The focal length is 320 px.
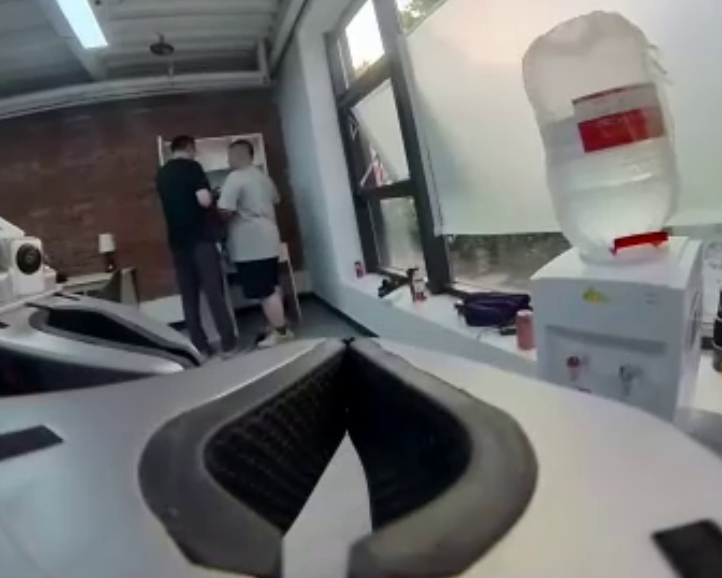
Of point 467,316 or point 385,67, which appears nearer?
point 467,316

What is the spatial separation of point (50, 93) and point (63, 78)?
272mm

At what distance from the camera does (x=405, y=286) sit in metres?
2.238

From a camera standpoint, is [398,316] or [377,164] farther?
[377,164]

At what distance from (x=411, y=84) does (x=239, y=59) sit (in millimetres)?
2398

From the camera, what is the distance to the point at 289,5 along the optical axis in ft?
6.324

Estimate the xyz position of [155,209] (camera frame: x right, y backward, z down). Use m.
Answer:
(-2.134, -2.967, -0.714)

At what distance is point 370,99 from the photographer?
7.220ft

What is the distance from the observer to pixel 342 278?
9.204 ft

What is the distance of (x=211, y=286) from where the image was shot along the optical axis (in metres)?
2.413

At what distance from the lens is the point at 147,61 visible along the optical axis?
2.404 metres

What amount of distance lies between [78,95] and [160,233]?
5.385 ft

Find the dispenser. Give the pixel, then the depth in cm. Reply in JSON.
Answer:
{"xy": [622, 325], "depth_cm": 52.1}

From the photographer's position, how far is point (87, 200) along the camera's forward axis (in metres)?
2.663

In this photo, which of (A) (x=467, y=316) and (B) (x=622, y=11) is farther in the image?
(A) (x=467, y=316)

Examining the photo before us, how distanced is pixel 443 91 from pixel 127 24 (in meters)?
2.677

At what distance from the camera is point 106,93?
2.241 metres

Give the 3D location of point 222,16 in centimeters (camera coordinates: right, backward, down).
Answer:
(-125.4, -203.6, -231.5)
